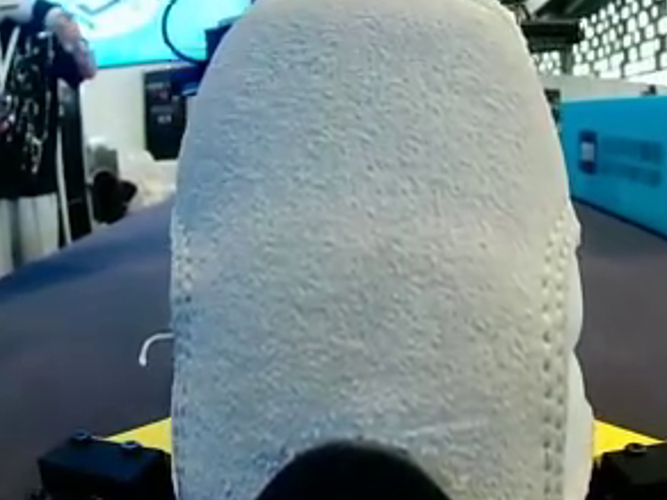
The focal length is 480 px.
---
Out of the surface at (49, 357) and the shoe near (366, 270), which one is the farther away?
the surface at (49, 357)
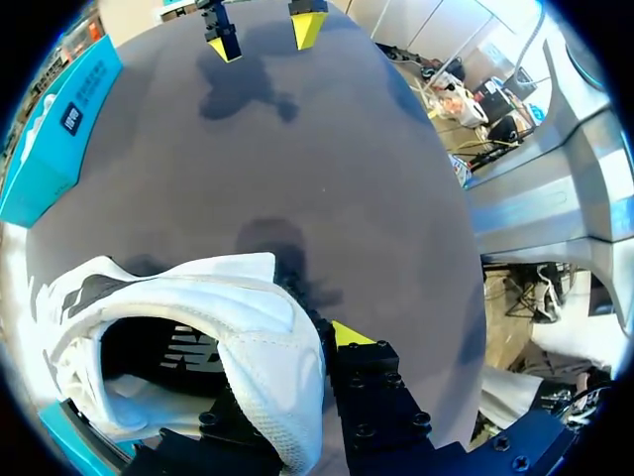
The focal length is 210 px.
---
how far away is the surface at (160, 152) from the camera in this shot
0.202 metres
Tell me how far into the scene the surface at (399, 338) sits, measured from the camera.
0.228 metres
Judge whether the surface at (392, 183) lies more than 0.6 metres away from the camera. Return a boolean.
false
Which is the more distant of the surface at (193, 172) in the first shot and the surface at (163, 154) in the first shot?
the surface at (163, 154) in the first shot
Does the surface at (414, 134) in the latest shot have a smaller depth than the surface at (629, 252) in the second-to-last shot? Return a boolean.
true
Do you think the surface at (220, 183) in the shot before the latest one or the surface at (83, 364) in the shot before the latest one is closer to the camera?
the surface at (220, 183) in the shot before the latest one
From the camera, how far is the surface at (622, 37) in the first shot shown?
5.699 metres
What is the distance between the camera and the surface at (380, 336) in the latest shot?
0.223 metres
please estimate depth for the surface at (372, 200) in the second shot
0.245 metres
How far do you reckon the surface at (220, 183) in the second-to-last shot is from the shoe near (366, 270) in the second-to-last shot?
0.024 metres
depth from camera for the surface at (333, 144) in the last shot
0.247 metres
